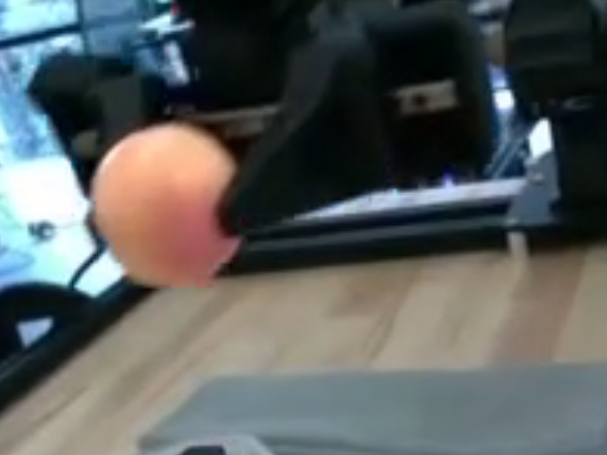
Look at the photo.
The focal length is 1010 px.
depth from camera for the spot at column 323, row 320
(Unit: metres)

Approx. 0.698 m.

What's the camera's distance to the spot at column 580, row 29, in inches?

Approx. 25.6 in.

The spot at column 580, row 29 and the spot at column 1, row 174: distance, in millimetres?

Approx. 4546 mm.

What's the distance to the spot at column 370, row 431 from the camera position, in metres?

Approx. 0.490 m.

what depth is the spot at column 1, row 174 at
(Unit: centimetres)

Approx. 489.4 cm.

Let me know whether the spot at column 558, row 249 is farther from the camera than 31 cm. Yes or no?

Yes.

